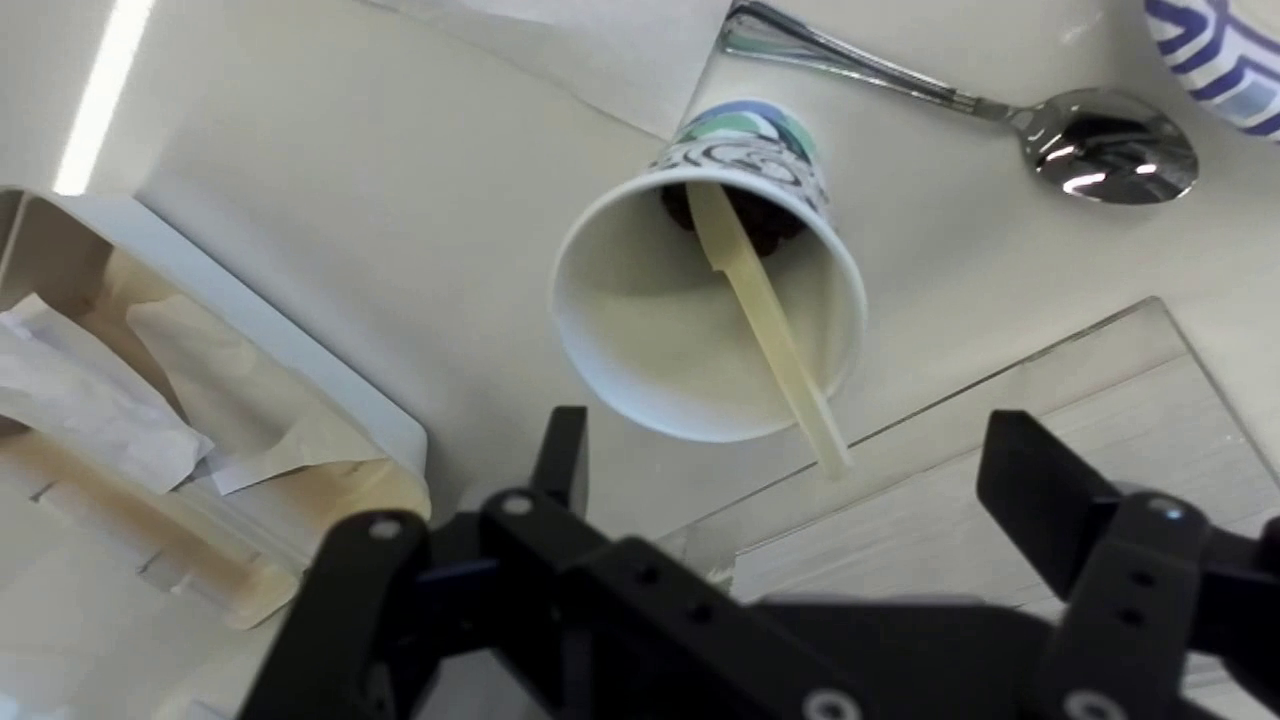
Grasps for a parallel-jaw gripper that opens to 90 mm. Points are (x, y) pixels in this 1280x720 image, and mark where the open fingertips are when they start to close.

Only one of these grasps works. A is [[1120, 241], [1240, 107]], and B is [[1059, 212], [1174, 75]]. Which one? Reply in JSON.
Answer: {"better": "B", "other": "slips"}

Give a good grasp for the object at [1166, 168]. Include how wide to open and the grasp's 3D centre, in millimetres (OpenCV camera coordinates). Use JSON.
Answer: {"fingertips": [[1049, 211], [1161, 64]], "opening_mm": 55, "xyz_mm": [157, -75, 252]}

